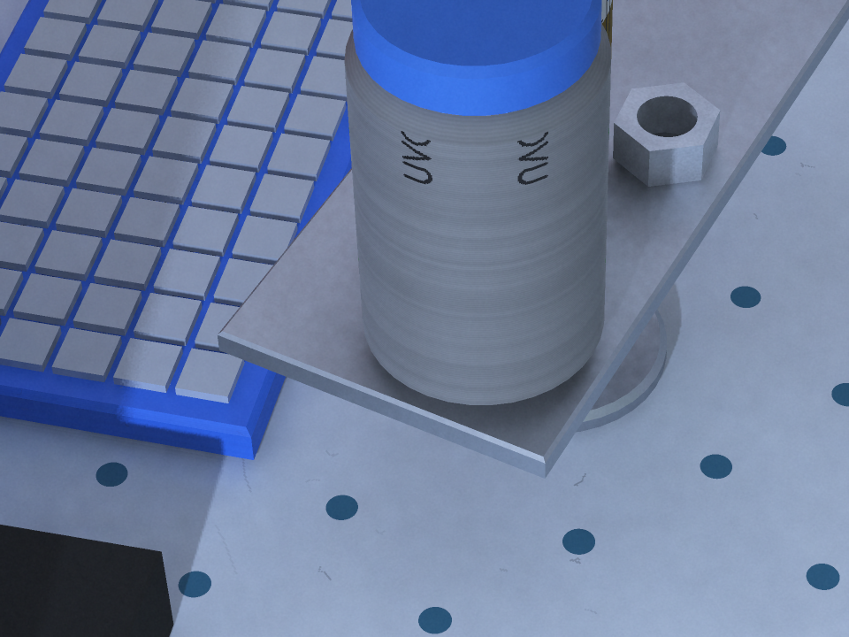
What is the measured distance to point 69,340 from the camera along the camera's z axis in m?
0.78

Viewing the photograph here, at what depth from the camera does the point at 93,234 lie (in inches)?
32.17

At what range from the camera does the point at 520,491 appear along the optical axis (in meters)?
0.76

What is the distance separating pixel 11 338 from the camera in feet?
2.58

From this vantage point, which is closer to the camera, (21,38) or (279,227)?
(279,227)

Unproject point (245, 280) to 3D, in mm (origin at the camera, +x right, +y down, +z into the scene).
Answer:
(-54, -11, 798)

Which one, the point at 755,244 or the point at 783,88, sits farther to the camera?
the point at 755,244

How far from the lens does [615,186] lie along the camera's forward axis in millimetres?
727

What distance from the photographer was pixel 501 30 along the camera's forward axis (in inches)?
23.52

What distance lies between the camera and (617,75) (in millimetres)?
758

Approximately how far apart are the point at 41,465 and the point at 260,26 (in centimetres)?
18.6

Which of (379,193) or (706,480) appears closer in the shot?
(379,193)

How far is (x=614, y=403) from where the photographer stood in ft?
2.54

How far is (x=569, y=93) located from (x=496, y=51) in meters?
0.02

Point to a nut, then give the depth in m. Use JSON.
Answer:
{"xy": [666, 117], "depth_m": 0.737}

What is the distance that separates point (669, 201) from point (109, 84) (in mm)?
223

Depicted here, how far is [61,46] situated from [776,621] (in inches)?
12.37

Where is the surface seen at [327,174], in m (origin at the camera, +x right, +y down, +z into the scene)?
(-0.030, -0.045, 0.833)
